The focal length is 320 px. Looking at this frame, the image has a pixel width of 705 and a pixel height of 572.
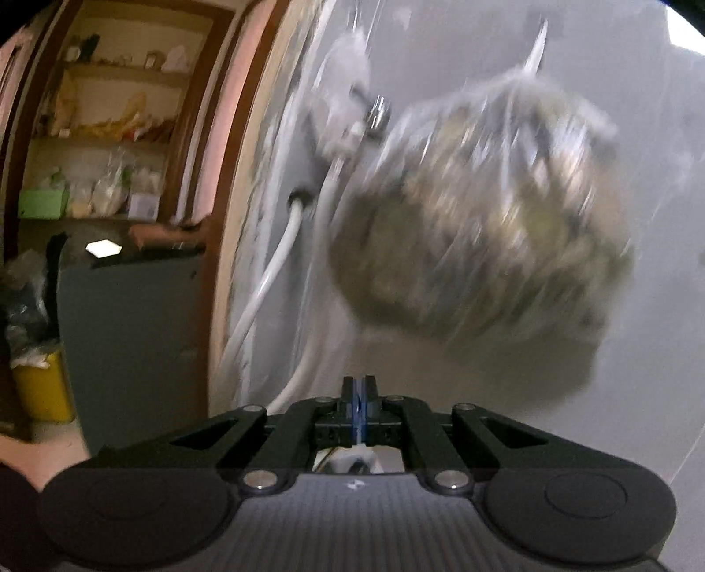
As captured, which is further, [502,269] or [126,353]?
[126,353]

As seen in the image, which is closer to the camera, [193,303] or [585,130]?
[585,130]

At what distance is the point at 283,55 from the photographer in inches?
16.20

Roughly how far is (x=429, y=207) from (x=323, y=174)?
0.355 metres

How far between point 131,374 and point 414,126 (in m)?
0.890

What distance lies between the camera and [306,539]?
3.9 cm

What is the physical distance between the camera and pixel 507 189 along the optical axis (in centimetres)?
19.0

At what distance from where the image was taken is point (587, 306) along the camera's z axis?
7.61 inches

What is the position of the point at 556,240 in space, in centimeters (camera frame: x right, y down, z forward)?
(12.4, -3.9, 17.4)

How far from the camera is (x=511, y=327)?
22.4cm

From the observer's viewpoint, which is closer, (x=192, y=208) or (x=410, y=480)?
(x=410, y=480)

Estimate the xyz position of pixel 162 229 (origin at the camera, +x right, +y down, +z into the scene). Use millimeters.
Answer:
(-619, -233, 893)

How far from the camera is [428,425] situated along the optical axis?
0.080 metres

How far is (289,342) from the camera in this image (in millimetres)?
593

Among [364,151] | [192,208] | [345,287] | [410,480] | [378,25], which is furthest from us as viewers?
[192,208]

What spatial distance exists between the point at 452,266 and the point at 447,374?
0.638ft

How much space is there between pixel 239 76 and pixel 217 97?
0.187m

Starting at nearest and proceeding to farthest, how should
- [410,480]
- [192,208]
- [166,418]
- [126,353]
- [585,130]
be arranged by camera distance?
[410,480] → [585,130] → [126,353] → [166,418] → [192,208]

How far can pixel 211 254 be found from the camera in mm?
554

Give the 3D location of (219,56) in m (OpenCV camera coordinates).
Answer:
(-0.665, -1.196, 1.148)

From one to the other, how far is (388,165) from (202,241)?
2.564ft

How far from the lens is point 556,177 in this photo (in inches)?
6.75

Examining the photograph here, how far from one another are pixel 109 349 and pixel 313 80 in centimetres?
77.9
